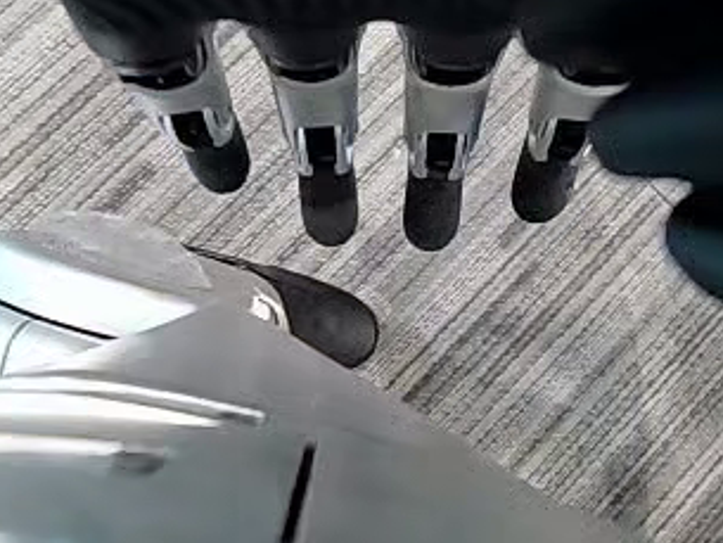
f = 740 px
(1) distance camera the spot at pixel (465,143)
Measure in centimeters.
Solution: about 18.7 cm
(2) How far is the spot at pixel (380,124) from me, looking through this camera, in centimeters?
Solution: about 52.6 cm
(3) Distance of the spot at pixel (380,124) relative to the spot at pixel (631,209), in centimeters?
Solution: about 19.1 cm
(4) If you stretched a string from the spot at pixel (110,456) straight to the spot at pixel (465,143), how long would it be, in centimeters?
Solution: about 11.1 cm
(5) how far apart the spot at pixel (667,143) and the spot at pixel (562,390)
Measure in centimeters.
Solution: about 46.9 cm
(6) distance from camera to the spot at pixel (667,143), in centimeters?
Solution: about 6.8 cm
